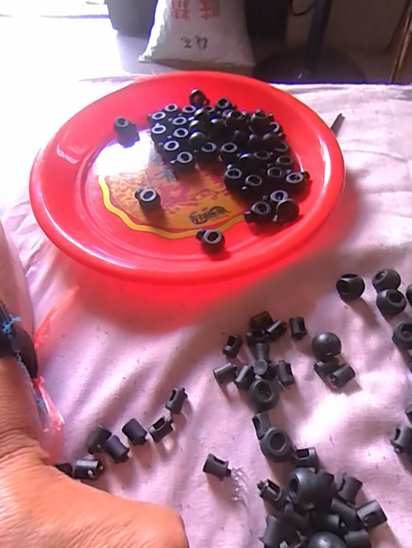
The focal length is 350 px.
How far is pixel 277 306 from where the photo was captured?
240mm

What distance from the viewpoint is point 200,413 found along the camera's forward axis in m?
0.21

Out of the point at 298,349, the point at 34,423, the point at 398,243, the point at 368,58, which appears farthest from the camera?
the point at 368,58

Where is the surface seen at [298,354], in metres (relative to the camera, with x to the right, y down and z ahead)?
(0.061, 0.053, 0.231)

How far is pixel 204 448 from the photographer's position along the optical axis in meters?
0.20

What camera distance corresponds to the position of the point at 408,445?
19.1 cm

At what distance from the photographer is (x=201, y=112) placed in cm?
34.4

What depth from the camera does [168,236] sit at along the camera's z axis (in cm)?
28.3

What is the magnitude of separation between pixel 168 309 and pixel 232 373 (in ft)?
0.20

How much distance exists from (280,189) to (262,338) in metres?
0.13

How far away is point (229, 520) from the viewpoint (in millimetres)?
183

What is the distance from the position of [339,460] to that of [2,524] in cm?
16.2

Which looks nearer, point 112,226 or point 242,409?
point 242,409

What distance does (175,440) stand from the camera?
20.3cm

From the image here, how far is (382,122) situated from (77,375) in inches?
14.37

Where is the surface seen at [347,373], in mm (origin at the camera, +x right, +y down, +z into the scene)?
(87, 61, 216)

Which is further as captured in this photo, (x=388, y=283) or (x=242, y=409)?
(x=388, y=283)

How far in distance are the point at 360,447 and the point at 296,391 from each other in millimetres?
44

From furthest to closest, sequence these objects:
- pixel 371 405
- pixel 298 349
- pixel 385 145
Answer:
pixel 385 145 → pixel 298 349 → pixel 371 405

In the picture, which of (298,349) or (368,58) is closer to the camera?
(298,349)

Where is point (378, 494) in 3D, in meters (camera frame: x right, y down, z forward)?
(0.092, 0.117, 0.185)

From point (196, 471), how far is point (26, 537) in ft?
0.32

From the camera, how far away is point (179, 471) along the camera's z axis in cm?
19.4
